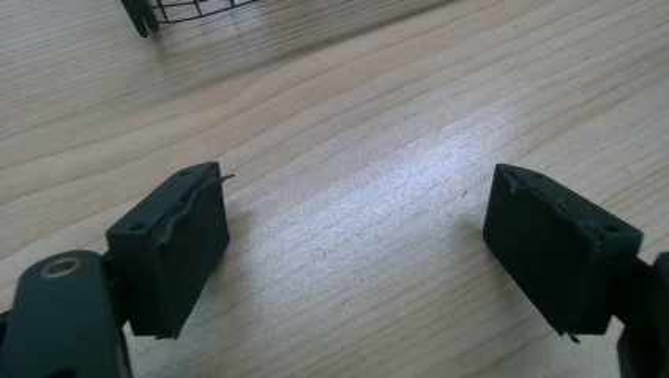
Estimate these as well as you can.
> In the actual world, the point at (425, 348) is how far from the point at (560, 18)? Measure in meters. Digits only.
0.149
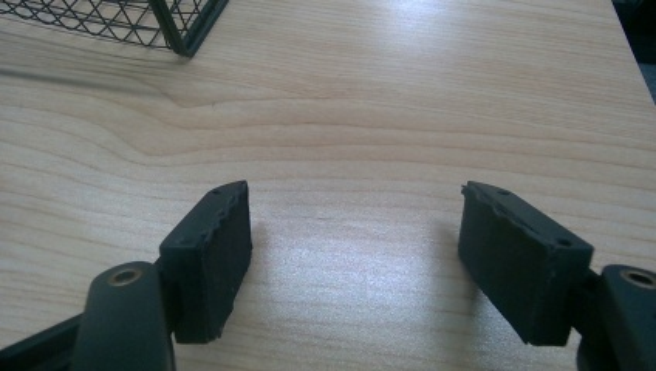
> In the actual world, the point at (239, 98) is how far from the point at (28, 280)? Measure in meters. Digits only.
0.096
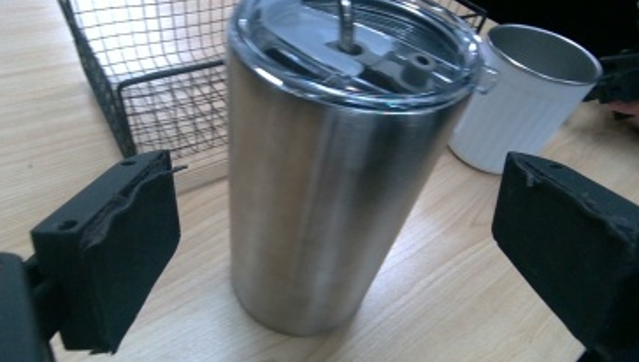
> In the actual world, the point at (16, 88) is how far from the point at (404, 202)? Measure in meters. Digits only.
0.359
